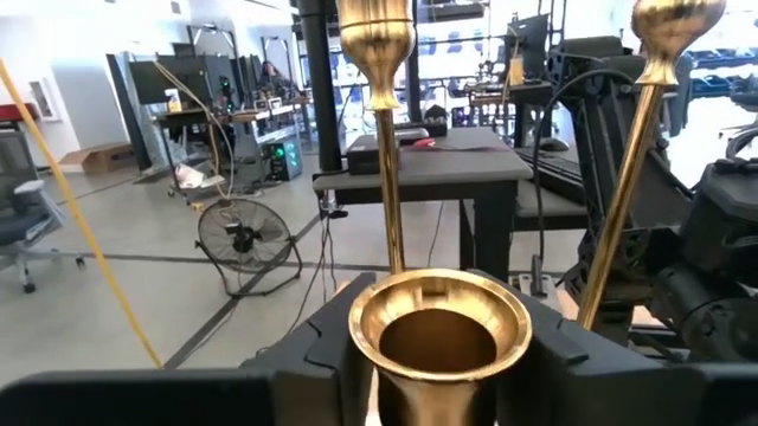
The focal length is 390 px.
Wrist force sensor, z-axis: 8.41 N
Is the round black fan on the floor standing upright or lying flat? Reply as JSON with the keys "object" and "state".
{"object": "fan", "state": "upright"}
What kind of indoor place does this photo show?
A workshop or robotics lab
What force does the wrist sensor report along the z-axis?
8.41 N
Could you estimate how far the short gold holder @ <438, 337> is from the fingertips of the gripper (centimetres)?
Close to 2.2 centimeters.
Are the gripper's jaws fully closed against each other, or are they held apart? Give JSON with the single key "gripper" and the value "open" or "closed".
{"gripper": "open"}
